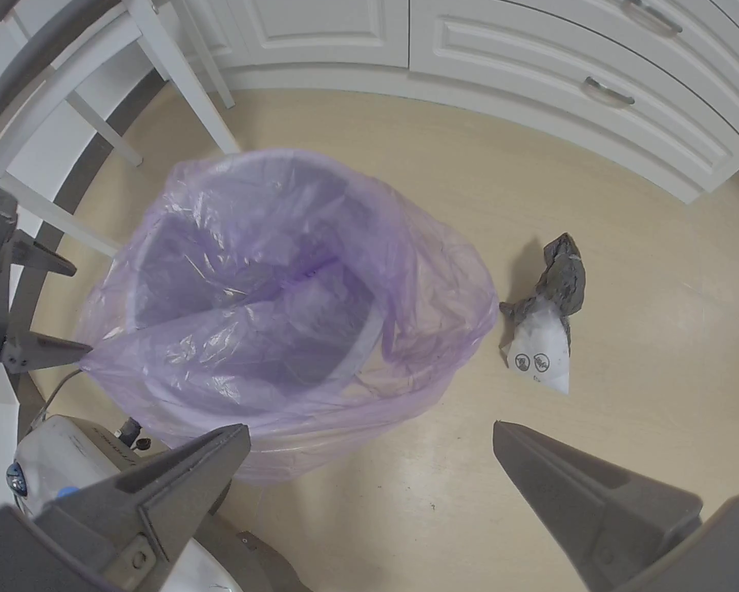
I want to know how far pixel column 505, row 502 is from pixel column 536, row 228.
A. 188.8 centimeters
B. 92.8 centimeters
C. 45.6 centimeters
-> C. 45.6 centimeters
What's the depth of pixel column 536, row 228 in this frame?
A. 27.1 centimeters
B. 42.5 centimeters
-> B. 42.5 centimeters
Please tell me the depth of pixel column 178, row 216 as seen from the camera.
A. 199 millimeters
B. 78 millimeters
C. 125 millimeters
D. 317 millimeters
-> A. 199 millimeters
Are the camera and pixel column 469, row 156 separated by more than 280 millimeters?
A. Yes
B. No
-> A. Yes
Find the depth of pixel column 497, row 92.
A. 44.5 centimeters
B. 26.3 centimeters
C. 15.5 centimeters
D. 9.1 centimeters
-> A. 44.5 centimeters
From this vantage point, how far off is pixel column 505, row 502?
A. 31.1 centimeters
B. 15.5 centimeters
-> A. 31.1 centimeters
